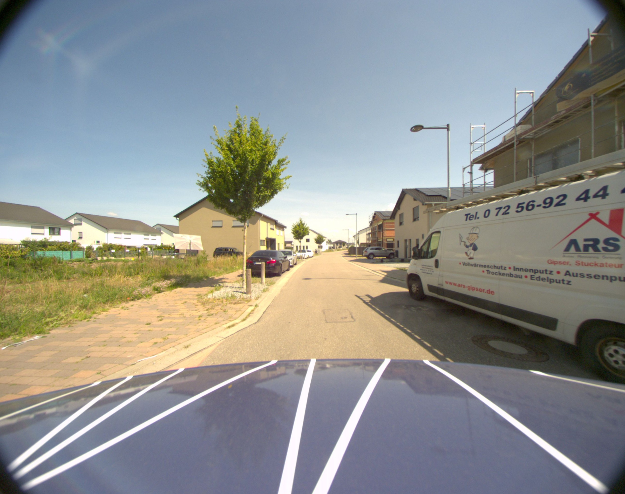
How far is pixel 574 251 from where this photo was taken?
269cm

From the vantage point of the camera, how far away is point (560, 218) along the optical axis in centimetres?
286

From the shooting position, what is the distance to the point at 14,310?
442cm

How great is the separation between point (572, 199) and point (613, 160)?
21.2 ft

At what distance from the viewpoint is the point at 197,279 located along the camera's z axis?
1071cm

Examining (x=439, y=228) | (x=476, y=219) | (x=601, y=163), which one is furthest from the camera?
(x=601, y=163)

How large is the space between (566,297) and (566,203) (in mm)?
1207

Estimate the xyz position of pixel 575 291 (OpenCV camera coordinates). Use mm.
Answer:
(3147, 503, 2638)

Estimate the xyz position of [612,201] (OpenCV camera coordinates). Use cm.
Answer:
(330, -53, 243)

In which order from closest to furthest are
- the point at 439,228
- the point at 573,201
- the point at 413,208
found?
1. the point at 573,201
2. the point at 439,228
3. the point at 413,208

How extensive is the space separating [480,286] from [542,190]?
1764mm

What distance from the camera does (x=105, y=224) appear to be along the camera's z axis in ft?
151

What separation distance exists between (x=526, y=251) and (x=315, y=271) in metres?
13.3

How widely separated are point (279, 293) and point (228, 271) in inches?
289

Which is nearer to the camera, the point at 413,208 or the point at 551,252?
the point at 551,252

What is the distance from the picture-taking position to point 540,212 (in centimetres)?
315

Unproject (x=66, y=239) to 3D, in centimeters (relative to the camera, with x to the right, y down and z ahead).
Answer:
(-4288, -164, 3803)

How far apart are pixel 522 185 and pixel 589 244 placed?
8745 millimetres

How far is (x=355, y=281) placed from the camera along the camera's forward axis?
10860 millimetres

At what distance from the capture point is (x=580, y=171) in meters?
7.03

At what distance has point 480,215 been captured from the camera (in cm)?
419

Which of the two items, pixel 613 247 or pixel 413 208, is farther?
pixel 413 208
